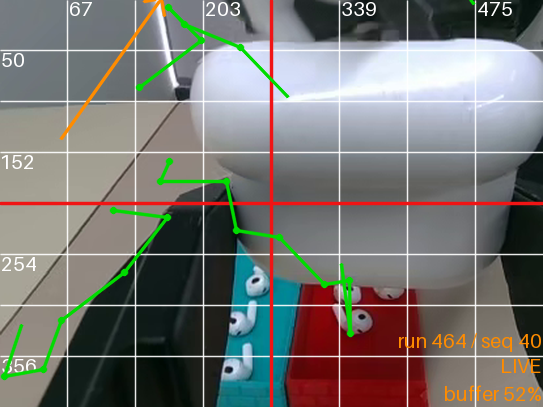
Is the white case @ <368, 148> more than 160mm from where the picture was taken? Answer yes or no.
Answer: no
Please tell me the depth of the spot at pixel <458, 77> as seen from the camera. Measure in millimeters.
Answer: 67mm
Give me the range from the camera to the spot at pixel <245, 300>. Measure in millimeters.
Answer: 348mm
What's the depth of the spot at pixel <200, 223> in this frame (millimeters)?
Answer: 80mm
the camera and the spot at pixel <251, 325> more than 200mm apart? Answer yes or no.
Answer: yes
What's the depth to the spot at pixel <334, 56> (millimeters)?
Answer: 72mm
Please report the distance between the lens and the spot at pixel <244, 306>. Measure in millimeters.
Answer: 343mm
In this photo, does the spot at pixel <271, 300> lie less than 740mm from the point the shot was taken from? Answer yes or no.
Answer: yes
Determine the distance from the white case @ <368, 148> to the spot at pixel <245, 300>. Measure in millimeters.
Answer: 289mm
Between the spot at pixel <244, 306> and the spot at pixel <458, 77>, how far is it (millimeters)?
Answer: 292mm
